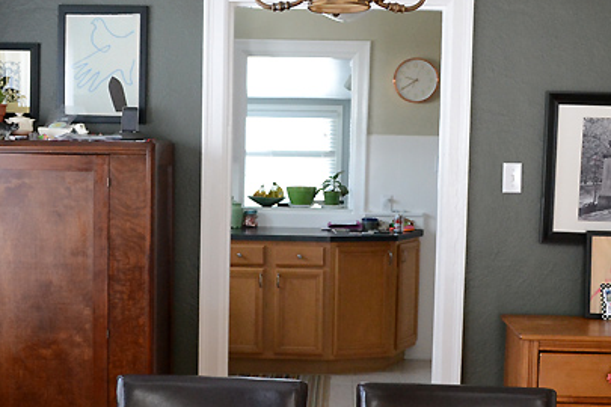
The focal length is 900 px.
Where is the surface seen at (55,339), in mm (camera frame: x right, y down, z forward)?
(-883, 482, 3176)

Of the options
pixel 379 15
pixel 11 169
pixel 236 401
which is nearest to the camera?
pixel 236 401

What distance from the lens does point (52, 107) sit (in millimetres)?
3613

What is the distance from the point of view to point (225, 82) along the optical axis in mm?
3585

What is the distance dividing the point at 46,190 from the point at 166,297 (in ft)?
2.11

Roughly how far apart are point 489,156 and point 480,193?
152mm

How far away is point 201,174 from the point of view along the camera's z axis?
11.8ft

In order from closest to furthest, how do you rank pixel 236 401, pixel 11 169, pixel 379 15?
1. pixel 236 401
2. pixel 11 169
3. pixel 379 15

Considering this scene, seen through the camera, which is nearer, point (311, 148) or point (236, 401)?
point (236, 401)

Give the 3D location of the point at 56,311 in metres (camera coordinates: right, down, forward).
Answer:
(-0.88, 0.38, 3.17)

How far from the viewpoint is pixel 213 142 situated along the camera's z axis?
357cm

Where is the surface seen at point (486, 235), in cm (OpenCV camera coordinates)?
(72, 13, 357)

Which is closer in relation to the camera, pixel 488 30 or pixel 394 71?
pixel 488 30

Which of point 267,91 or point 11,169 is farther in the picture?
point 267,91

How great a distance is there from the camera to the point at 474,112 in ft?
11.6

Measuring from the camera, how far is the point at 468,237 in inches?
140

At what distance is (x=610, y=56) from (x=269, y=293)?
2596 millimetres

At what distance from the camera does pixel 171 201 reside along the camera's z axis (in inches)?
140

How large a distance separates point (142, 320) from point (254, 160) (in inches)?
126

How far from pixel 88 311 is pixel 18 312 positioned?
25cm

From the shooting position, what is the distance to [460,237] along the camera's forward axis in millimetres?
3552

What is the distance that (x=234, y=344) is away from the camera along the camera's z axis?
17.8 ft

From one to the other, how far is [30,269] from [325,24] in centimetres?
332
